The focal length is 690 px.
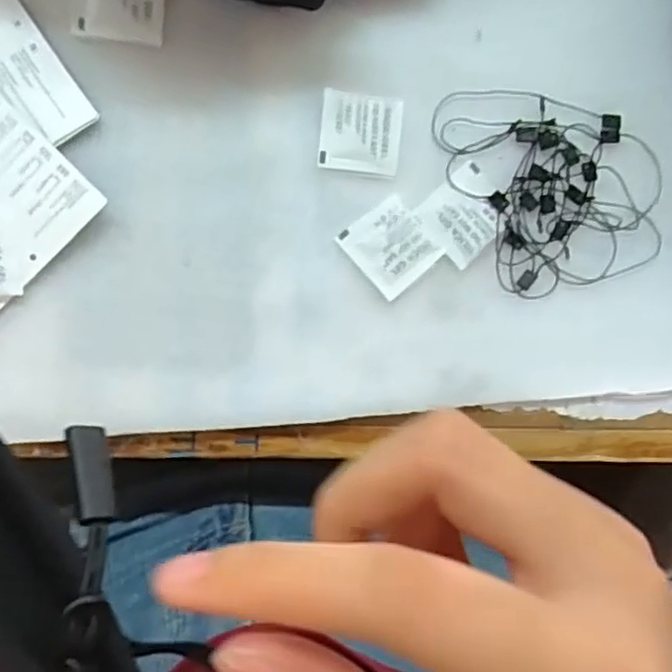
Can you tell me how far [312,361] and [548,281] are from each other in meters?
0.131

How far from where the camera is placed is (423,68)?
0.355 meters

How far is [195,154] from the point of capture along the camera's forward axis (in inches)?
13.33

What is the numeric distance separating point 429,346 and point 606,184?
0.129 meters

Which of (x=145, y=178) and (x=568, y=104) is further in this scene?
(x=568, y=104)

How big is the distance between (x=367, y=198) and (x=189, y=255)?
0.307 ft

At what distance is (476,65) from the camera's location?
362 millimetres

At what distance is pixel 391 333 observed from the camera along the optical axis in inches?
13.72

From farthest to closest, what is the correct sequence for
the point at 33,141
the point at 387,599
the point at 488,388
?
the point at 488,388 → the point at 33,141 → the point at 387,599

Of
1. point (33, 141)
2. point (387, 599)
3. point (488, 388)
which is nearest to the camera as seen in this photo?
point (387, 599)

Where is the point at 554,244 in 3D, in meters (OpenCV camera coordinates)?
(0.114, -0.048, 0.358)

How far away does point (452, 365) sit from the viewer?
35.5 cm

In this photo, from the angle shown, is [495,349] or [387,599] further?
[495,349]

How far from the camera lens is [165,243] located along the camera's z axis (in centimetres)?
33.4

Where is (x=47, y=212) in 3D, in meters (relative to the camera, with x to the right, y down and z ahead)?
(-0.135, -0.058, 0.322)

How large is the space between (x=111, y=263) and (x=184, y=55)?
109 mm

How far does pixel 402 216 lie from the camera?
1.148ft

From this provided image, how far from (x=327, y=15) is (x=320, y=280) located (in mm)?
134

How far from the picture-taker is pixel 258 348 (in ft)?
1.118

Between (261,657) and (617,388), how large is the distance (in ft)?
0.967

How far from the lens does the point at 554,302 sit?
36.3 centimetres

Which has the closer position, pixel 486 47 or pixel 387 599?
pixel 387 599

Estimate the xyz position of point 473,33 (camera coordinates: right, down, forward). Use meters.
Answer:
(0.072, -0.159, 0.361)
